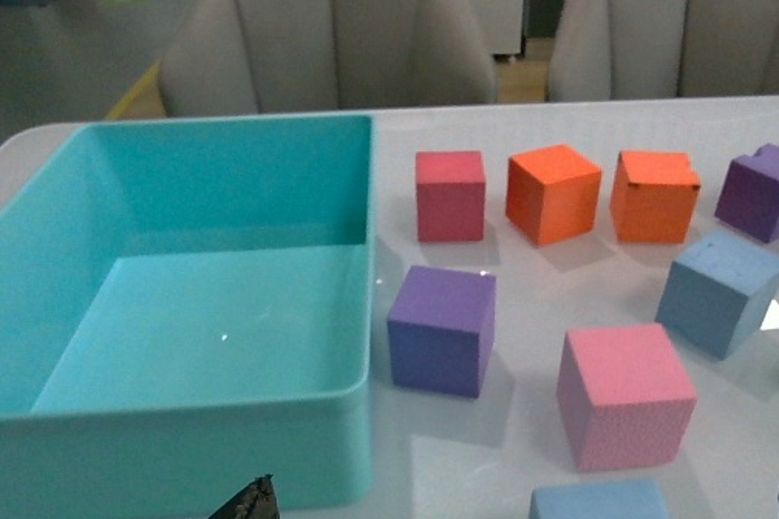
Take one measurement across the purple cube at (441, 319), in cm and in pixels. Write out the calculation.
Real span ~ 7.8 cm
Endpoints: (433, 389), (448, 271)
Span in pixels = sqrt((448 - 433)**2 + (389 - 271)**2) = 119 px
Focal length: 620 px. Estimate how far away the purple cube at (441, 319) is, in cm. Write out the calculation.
Depth = focal length * real span / span in pixels = 620 * 7.8 / 119 = 40.6 cm
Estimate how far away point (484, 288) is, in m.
0.40
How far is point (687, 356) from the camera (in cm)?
44.5
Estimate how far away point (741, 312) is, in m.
0.41
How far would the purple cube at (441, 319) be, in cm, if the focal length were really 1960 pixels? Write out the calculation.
Depth = focal length * real span / span in pixels = 1960 * 7.8 / 119 = 128.5 cm
